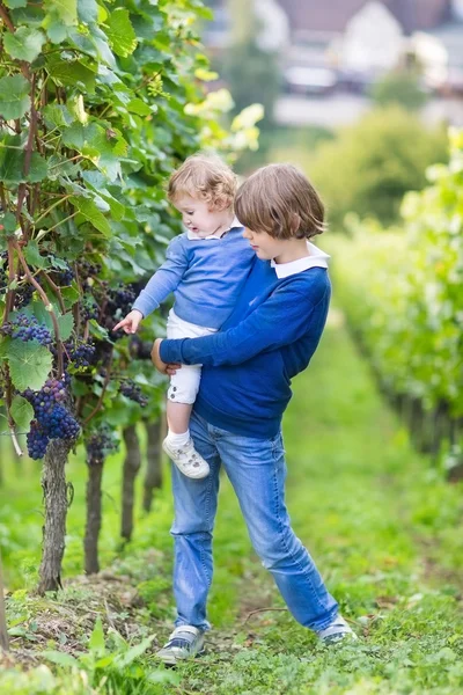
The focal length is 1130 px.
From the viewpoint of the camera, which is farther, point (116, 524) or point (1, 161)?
point (116, 524)

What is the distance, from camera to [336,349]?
2966 centimetres

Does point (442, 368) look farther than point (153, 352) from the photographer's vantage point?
Yes

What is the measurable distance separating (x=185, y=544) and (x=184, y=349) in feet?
2.96

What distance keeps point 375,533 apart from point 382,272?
9290 millimetres

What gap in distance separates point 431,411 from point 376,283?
3299 mm

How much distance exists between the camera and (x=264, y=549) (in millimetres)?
4668

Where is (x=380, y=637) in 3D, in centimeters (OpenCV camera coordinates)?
(62, 120, 469)

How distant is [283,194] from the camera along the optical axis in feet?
14.4

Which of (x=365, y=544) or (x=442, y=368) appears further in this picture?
(x=442, y=368)

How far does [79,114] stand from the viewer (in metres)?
4.12

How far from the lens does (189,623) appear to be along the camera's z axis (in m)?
4.80

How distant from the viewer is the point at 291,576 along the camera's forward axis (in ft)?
15.5

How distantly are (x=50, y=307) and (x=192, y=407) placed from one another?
0.92 metres

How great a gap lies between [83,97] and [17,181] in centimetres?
72

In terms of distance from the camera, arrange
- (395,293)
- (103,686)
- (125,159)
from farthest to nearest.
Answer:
1. (395,293)
2. (125,159)
3. (103,686)

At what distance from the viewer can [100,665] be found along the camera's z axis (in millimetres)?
3713

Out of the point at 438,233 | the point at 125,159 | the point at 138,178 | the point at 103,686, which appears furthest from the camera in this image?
the point at 438,233

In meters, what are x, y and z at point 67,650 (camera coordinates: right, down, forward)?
(-0.60, 1.11, 4.16)

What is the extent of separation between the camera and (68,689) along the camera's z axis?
11.2ft

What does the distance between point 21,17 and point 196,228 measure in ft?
3.90

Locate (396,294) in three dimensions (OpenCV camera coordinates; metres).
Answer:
(2.21, -0.71, 15.19)

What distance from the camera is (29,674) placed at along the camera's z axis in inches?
136
